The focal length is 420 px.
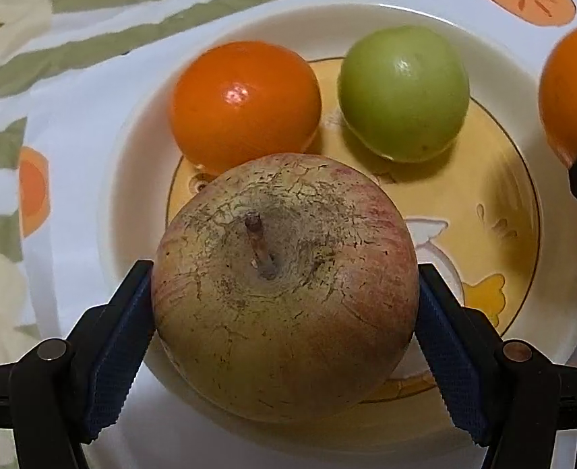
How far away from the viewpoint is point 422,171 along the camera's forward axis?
173mm

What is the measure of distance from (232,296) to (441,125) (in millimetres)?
105

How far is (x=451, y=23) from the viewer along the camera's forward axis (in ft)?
0.556

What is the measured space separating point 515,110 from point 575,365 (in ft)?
0.391

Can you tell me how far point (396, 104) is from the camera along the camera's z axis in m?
0.140

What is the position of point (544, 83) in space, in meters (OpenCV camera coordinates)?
(0.074, -0.040, 0.097)

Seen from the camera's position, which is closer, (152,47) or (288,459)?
(288,459)

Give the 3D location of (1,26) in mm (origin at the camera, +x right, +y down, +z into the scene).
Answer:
(-485, -321, 505)

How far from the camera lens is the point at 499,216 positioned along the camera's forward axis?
0.161 m

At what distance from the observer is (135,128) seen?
0.520 ft

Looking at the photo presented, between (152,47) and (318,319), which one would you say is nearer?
(318,319)

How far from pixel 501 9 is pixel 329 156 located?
169mm

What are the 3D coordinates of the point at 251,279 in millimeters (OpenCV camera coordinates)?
(-8, 10, 89)

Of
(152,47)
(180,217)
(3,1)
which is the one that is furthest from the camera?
(3,1)

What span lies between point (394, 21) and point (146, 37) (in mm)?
435

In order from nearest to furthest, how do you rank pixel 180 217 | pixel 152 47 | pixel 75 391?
1. pixel 75 391
2. pixel 180 217
3. pixel 152 47

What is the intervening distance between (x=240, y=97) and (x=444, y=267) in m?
0.101

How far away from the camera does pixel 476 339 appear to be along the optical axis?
0.082 meters

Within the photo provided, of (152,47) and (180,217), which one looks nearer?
(180,217)

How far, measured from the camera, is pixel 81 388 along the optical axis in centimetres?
6.9

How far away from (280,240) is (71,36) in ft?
1.903

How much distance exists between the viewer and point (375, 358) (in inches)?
3.52

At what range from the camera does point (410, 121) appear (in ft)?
0.467
